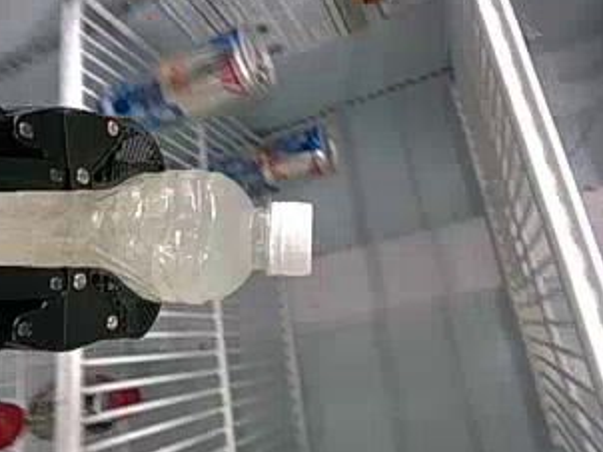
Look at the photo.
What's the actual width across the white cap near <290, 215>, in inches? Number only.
0.6
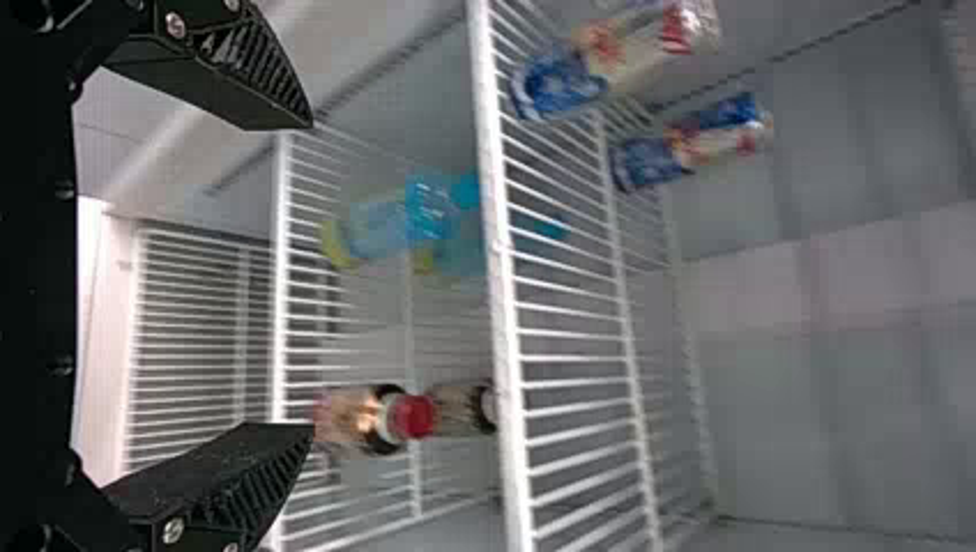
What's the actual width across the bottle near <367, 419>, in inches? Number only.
2.3
